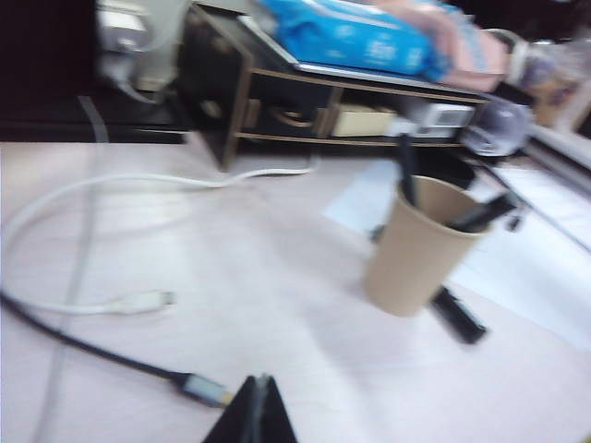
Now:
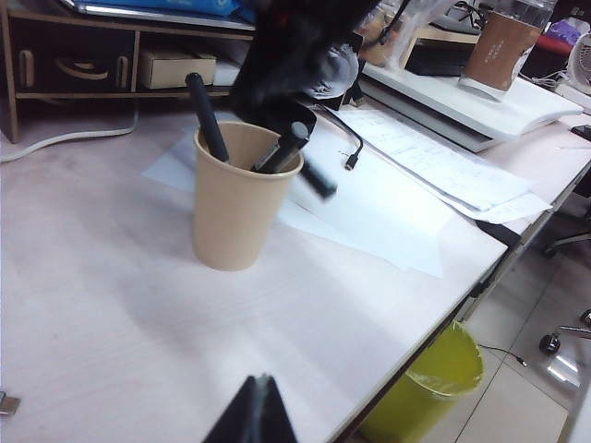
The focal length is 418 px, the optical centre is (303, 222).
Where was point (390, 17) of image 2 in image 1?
[564, 79]
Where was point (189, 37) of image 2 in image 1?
[369, 91]
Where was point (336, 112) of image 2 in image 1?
[493, 169]
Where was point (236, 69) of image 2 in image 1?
[407, 123]
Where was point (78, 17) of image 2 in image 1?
[293, 73]
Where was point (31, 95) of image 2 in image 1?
[247, 135]
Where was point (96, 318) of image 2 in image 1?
[288, 336]
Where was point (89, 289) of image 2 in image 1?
[281, 308]
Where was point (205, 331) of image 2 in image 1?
[378, 370]
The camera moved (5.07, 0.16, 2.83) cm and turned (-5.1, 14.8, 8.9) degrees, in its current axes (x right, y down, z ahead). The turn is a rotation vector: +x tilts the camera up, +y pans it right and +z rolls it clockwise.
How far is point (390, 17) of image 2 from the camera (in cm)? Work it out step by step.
Match in image 1: (564, 79)
Lens distortion: small
Corrected for the turn = (564, 79) rotated by (5.1, -14.8, -8.9) degrees = (414, 26)
Parallax in x = 414 - 390 = 24 px
Pixels from centre = 414 - 303 = 111 px
Depth = (focal length * move right - pixels from centre * move ahead) / parallax = (418 * 5.07 - 111 * 2.83) / 24 = (2119.26 - 314.13) / 24 = 1805.13 / 24 = 75.2 cm
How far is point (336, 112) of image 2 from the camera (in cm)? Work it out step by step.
Match in image 1: (493, 169)
Lens distortion: small
Corrected for the turn = (493, 169) rotated by (5.1, -14.8, -8.9) degrees = (364, 117)
Parallax in x = 364 - 336 = 28 px
Pixels from centre = 364 - 303 = 61 px
Depth = (focal length * move right - pixels from centre * move ahead) / parallax = (418 * 5.07 - 61 * 2.83) / 28 = (2119.26 - 172.63) / 28 = 1946.63 / 28 = 69.5 cm
